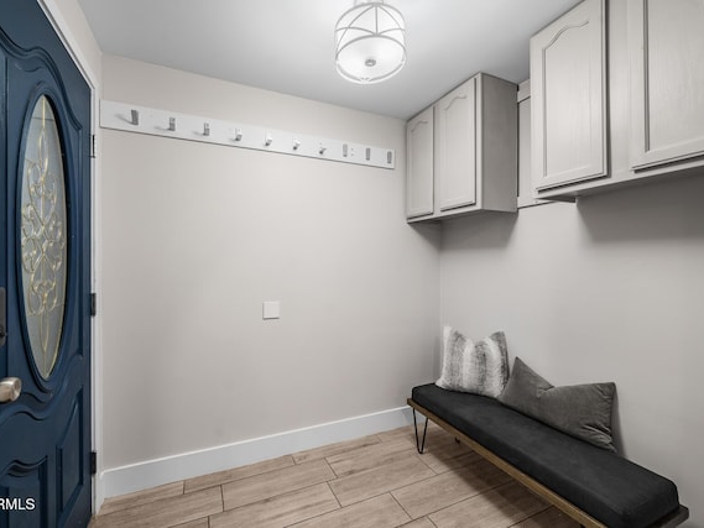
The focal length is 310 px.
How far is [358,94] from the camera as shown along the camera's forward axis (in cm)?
227

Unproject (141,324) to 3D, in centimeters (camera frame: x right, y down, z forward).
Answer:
(-127, 37, 185)

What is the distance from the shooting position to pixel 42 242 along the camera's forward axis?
1140 mm

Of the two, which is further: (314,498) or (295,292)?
(295,292)

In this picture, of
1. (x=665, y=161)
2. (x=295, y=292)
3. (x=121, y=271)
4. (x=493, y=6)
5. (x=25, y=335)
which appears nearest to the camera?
(x=25, y=335)

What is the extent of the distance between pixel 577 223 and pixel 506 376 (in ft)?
3.53

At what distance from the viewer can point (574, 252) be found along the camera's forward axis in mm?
1862

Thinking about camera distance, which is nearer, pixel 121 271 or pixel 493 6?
pixel 493 6

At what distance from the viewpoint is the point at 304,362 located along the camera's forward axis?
232cm

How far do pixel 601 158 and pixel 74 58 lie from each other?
2401mm

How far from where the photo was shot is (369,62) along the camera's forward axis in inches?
52.5

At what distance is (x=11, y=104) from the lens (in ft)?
3.06

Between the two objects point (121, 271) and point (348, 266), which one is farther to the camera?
point (348, 266)

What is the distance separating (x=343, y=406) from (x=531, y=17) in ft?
8.73

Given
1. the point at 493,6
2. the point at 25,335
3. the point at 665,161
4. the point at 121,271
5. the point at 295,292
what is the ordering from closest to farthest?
the point at 25,335 → the point at 665,161 → the point at 493,6 → the point at 121,271 → the point at 295,292

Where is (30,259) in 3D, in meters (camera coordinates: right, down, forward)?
(-1.12, -0.02, 1.05)

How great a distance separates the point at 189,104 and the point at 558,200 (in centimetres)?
231

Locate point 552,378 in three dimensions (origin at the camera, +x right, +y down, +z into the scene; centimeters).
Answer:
(122, 71, 197)

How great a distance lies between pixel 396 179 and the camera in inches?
105

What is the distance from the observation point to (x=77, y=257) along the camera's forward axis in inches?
56.8

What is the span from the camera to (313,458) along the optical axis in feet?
7.19

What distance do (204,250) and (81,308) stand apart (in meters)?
0.71

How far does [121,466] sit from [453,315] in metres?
2.51
